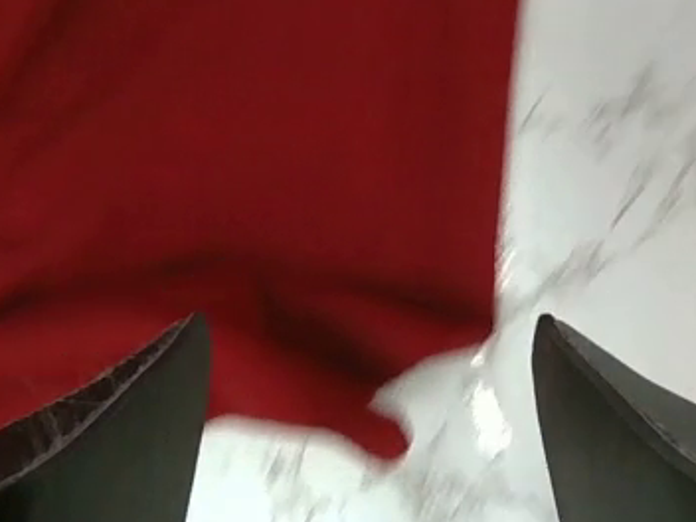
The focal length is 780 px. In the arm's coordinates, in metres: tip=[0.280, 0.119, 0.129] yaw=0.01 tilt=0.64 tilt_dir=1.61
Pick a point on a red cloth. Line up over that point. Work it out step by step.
Red cloth: pixel (135, 36)
Where the gripper would land: (379, 215)
Offset right in the image ≈ -0.078 m
Offset up in the image ≈ 0.060 m
Image right, in the arm's axes = (cos(yaw), sin(yaw)) = (cos(0.01), sin(0.01)) = (1.000, 0.010)
Image up, in the arm's axes = (-sin(yaw), cos(yaw)) = (-0.010, 1.000)
Move = offset right × image right + offset up × image up = -0.078 × (1.000, 0.010) + 0.060 × (-0.010, 1.000) = (-0.079, 0.059) m
New position = tip + move = (0.280, 0.119) + (-0.079, 0.059) = (0.201, 0.178) m
Length of the move = √((-0.079)² + 0.059²) = 0.099 m
Lined up before the move (within 0.02 m)? 0.099 ≥ 0.02, so no
